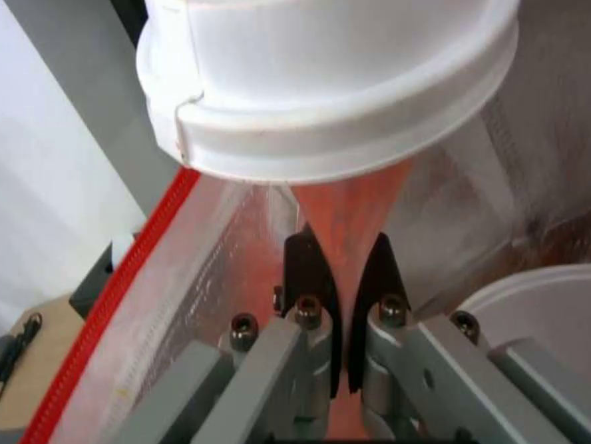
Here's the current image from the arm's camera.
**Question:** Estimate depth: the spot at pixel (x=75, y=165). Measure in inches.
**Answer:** 24.5 inches

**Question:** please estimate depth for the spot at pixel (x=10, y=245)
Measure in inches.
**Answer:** 30.3 inches

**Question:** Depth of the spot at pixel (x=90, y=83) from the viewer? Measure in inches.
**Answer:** 24.0 inches

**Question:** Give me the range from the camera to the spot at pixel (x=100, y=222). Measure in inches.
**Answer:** 26.9 inches

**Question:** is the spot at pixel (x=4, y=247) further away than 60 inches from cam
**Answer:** Nope

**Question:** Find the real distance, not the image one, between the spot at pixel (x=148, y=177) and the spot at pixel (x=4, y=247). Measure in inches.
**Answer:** 15.9 inches

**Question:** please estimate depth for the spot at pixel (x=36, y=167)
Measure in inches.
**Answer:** 25.3 inches

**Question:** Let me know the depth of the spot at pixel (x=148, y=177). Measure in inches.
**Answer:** 27.6 inches

